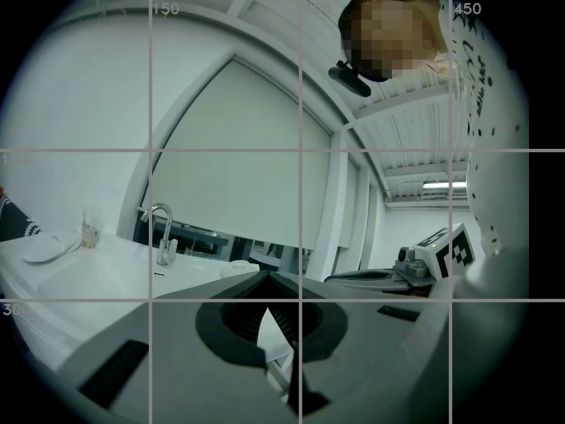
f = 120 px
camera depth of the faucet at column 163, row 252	15.5 inches
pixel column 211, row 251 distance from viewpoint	47.8 inches
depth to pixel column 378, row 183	83.0 inches
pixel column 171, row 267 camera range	16.7 inches
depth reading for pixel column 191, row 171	26.0 inches
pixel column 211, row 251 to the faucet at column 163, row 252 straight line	34.6 inches
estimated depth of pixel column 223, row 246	50.1 inches
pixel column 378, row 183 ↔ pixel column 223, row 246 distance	123.8 inches
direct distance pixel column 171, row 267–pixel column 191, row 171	20.8 inches
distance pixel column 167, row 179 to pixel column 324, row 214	55.2 inches
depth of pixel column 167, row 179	23.3 inches
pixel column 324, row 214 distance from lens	50.5 inches
